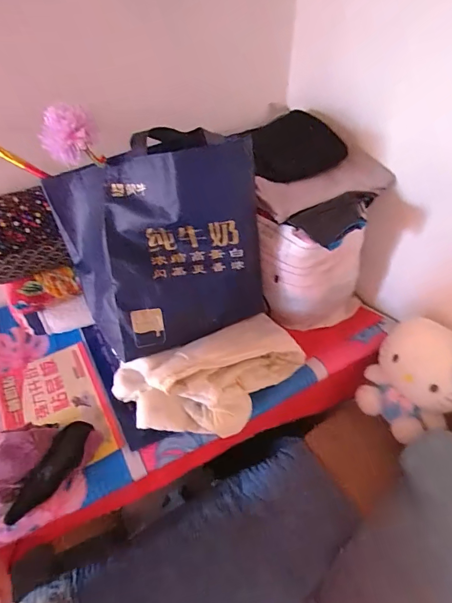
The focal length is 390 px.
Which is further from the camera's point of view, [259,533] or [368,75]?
[368,75]

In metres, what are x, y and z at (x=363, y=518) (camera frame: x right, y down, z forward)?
(0.220, 0.347, 0.606)

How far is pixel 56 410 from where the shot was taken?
656 millimetres

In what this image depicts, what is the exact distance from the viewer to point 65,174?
644 mm

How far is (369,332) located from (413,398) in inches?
5.79

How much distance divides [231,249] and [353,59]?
45.4 cm

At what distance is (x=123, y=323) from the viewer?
1.977ft

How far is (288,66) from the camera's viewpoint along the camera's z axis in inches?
28.18

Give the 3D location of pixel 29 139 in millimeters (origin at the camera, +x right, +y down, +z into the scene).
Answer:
(-298, -244, 591)

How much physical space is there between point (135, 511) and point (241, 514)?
28.9 centimetres

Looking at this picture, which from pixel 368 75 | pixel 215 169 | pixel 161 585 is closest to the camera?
pixel 215 169

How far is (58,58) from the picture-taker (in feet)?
1.273

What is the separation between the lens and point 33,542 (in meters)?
0.621

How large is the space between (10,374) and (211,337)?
39.0 cm

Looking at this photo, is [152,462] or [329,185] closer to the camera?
[152,462]

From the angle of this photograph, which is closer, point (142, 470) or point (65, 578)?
point (142, 470)

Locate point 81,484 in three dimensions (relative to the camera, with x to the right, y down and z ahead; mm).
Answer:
(-217, 275, 569)

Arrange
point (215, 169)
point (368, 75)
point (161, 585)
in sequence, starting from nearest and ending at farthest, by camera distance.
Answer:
1. point (215, 169)
2. point (161, 585)
3. point (368, 75)

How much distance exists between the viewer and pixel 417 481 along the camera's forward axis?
53.8 cm

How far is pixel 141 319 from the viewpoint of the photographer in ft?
1.971

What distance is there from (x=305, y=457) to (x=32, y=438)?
46.5 centimetres

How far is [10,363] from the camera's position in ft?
2.412

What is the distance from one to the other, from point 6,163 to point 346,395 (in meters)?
0.705
